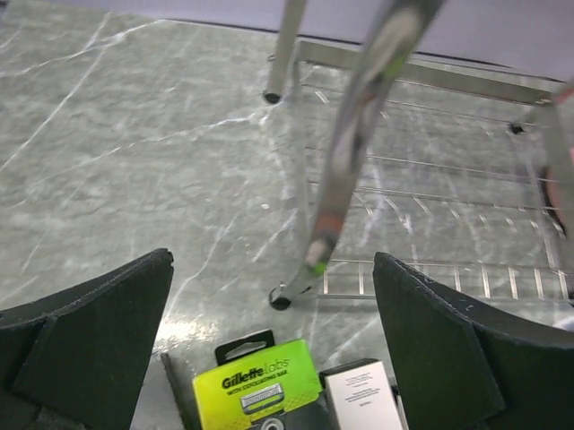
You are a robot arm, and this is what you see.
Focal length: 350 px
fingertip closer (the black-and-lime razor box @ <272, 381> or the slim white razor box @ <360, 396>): the black-and-lime razor box
